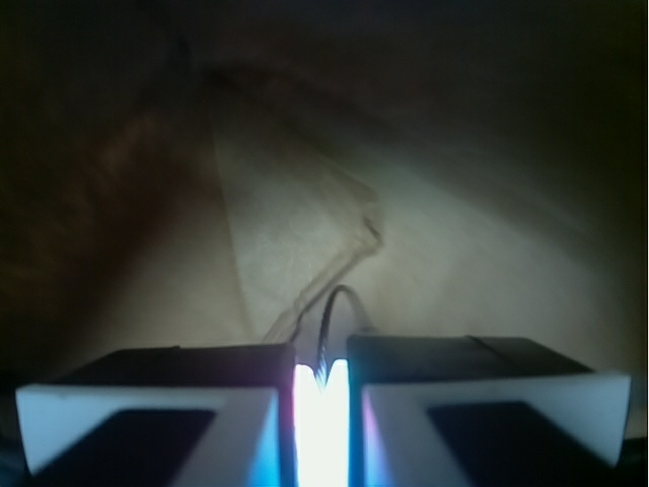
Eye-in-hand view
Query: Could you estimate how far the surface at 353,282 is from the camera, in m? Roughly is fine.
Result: I'd say 0.12 metres.
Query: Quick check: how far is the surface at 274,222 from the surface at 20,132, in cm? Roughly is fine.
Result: roughly 9 centimetres
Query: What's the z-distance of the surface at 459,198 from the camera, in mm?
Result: Approximately 117 millimetres.
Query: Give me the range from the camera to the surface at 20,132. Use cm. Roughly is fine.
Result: Depth: 10 centimetres.
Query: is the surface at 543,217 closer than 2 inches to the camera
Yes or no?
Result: No
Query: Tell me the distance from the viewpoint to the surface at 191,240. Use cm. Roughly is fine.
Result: The surface at 191,240 sits about 13 centimetres away.
